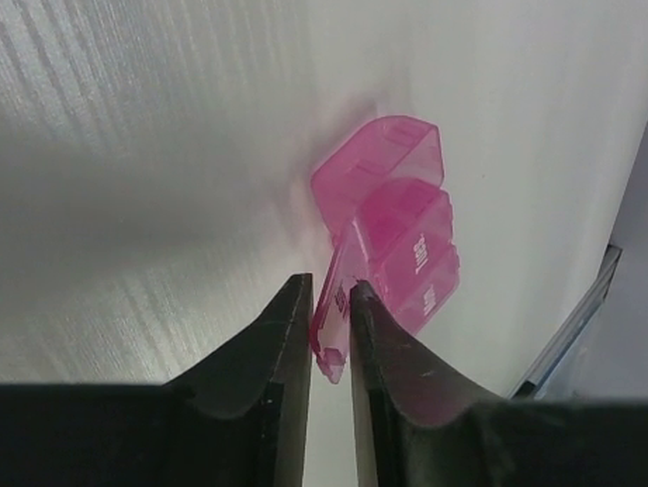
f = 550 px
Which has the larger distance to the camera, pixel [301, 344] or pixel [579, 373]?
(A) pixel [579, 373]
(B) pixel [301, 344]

A

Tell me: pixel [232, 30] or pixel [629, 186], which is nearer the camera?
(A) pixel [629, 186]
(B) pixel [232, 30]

B

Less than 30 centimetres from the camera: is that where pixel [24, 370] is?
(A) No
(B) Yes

B

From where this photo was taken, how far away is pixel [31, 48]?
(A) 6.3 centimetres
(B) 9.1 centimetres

B

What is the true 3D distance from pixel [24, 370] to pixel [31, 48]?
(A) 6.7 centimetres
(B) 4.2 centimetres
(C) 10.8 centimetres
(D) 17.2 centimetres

A

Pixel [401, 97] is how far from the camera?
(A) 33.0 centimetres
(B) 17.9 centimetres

B

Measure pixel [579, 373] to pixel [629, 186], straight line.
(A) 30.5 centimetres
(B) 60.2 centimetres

A

